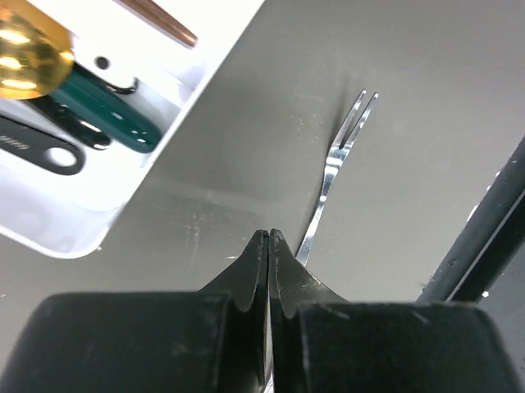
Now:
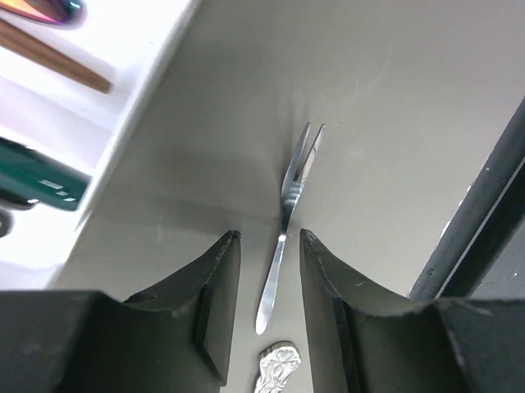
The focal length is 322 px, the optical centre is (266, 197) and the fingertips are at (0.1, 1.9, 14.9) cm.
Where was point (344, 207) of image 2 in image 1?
[382, 179]
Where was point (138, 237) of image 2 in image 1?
[191, 190]
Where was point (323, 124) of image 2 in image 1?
[376, 92]
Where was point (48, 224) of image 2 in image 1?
[117, 167]
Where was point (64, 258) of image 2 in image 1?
[124, 202]
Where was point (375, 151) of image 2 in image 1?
[415, 127]
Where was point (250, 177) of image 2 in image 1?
[301, 140]
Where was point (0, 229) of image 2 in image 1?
[75, 166]
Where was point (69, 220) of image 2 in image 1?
[135, 163]
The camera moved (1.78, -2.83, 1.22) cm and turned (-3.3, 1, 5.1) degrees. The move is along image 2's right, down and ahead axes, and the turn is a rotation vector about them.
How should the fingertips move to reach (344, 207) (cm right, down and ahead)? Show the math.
Match in image 1: (382, 179)
Lens distortion: small
With the camera's turn undone = (382, 179) rotated by (3.3, -1, -5.1) degrees = (373, 150)
Parallax in y = 150 − 207 = -57 px
Pixels from centre = 150 − 197 = -47 px
Depth = (focal length × move down − pixels from centre × move ahead) ÷ parallax = (322 × (-2.83) − (-47) × 1.22) ÷ (-57) = (-911.26 − (-57.34)) ÷ (-57) = -853.92 ÷ (-57) = 15.0 cm
Right of the camera = (x − centre x) × depth ÷ focal length = (344 − 266) × 15.0 ÷ 322 = 3.6 cm
Down from the camera = (y − centre y) × depth ÷ focal length = (207 − 197) × 15.0 ÷ 322 = 0.5 cm
From the fingertips = (right, down, depth) − fingertips = (3.6, 0.5, 15.0) − (0.1, 1.9, 14.9) = (3.5, -1.4, 0.1) cm
Between the fingers? maybe
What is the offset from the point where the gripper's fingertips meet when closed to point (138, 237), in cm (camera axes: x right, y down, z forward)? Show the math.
Match in image 1: (191, 190)
Lens distortion: small
With the camera's turn undone = (191, 190) rotated by (3.3, -1, -5.1) degrees = (184, 178)
Parallax in y = 178 − 237 = -59 px
Pixels from centre = 178 − 197 = -19 px
Depth = (focal length × move down − pixels from centre × move ahead) ÷ parallax = (322 × (-2.83) − (-19) × 1.22) ÷ (-59) = (-911.26 − (-23.18)) ÷ (-59) = -888.08 ÷ (-59) = 15.1 cm
Right of the camera = (x − centre x) × depth ÷ focal length = (138 − 266) × 15.1 ÷ 322 = -6.0 cm
Down from the camera = (y − centre y) × depth ÷ focal length = (237 − 197) × 15.1 ÷ 322 = 1.9 cm
From the fingertips = (right, down, depth) − fingertips = (-6.0, 1.9, 15.1) − (0.1, 1.9, 14.9) = (-6.1, 0.0, 0.2) cm
Between the fingers? no
